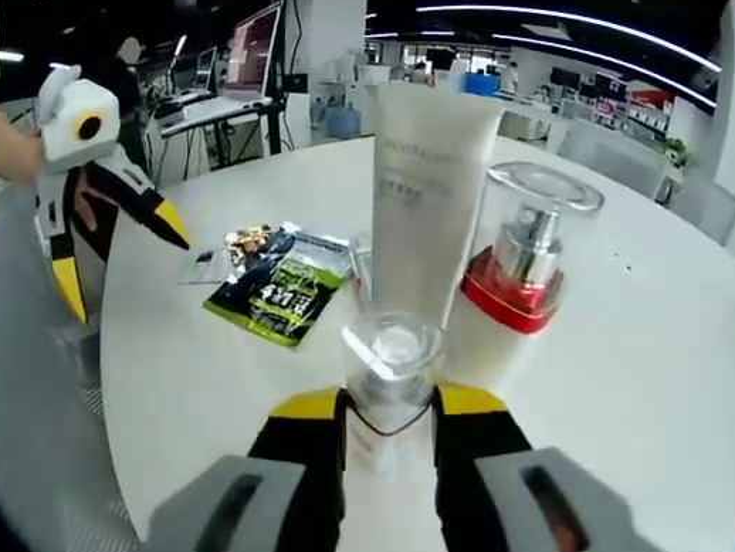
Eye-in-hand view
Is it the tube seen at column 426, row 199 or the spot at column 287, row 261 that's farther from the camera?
the spot at column 287, row 261
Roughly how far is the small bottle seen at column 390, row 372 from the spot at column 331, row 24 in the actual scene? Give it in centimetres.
about 489.2cm
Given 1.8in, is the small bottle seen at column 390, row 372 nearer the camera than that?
no
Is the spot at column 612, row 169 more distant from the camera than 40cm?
yes
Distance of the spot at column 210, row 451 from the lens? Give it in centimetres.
about 15.6cm
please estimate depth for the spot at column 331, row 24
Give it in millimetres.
about 3224mm
